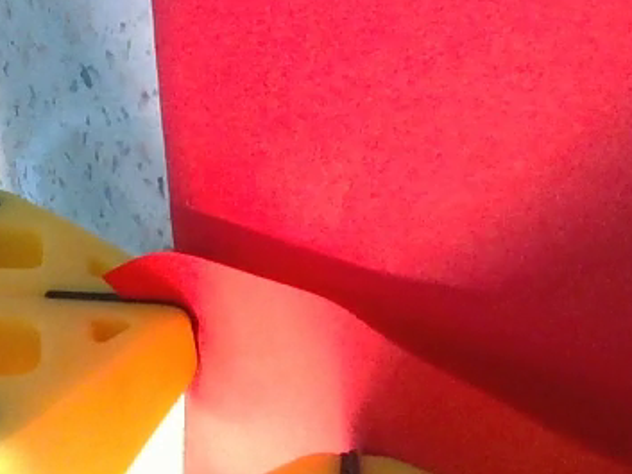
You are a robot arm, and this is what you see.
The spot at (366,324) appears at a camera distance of 0.085 m.
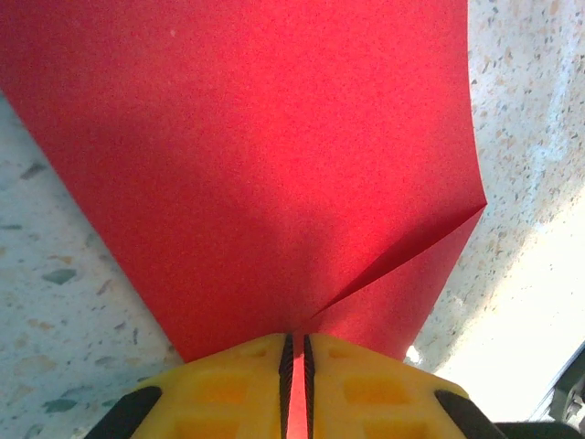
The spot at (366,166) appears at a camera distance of 0.086 m.
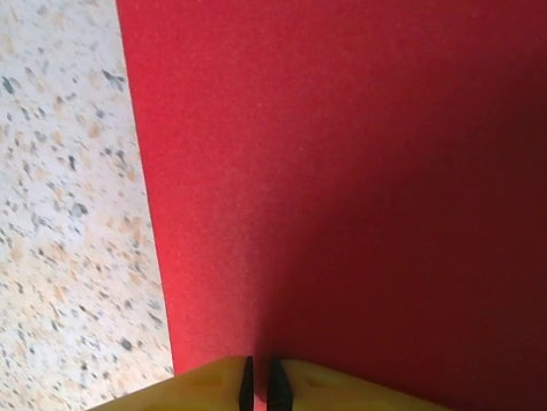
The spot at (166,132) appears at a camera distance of 0.091 m.
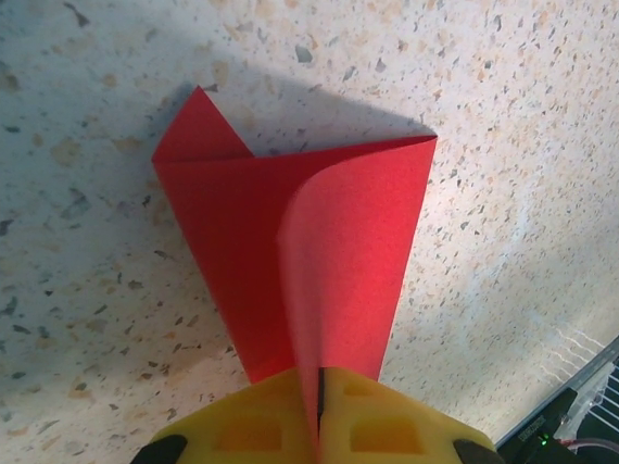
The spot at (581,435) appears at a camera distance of 0.642 m.
